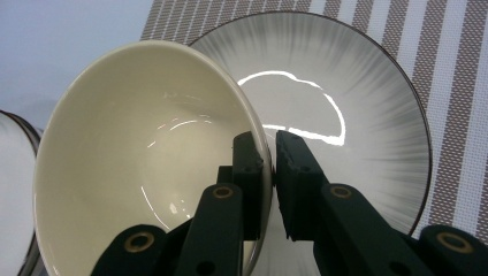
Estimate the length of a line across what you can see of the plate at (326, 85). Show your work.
Real size ≈ 15.7 cm
Opposite edges: (207, 33), (430, 160)
Size in the image = √((430 − 207)² + (160 − 33)²) = 257 px
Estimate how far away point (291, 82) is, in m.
0.18
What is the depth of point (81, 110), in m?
0.12
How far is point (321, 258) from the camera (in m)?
0.07
